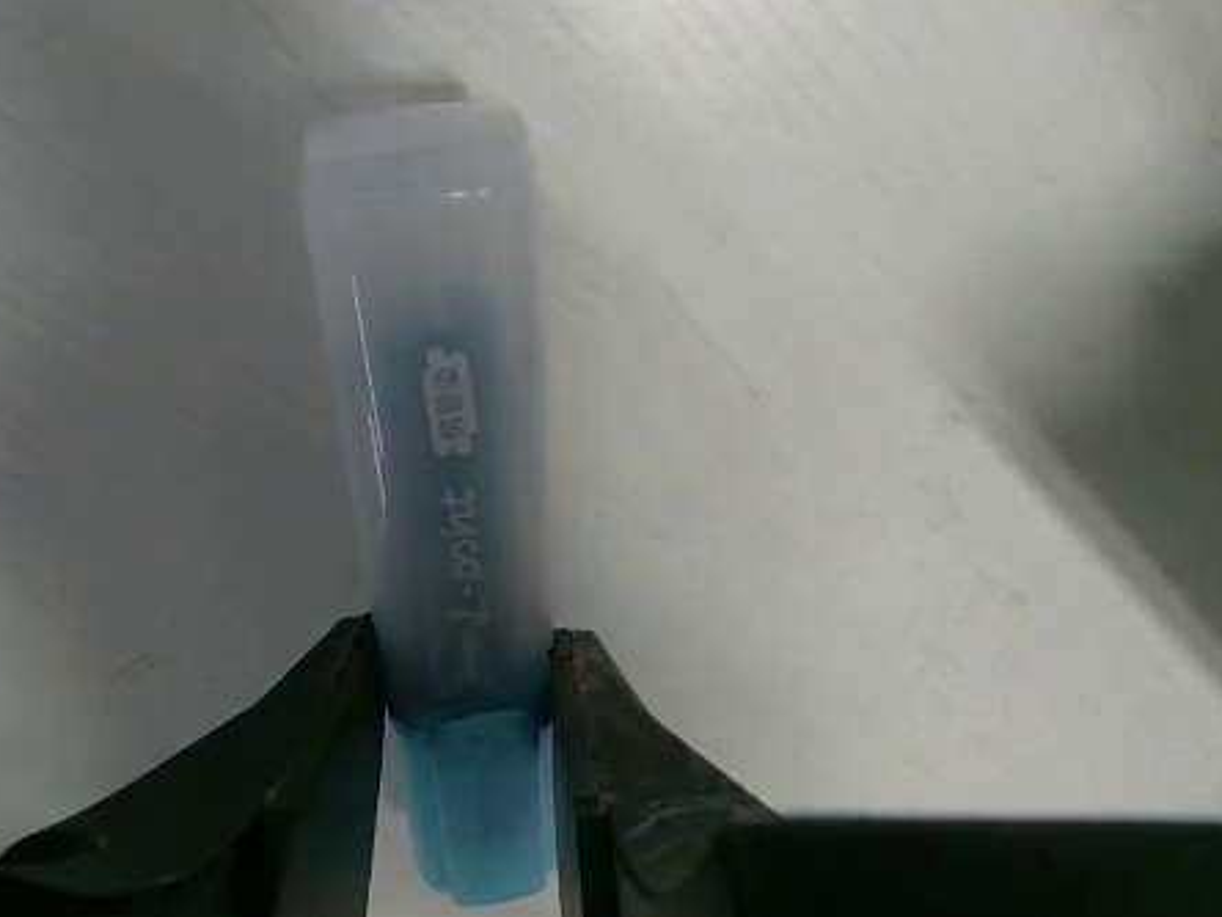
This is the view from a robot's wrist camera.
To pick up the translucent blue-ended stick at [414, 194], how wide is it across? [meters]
0.02
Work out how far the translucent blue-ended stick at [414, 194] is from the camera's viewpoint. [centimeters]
11
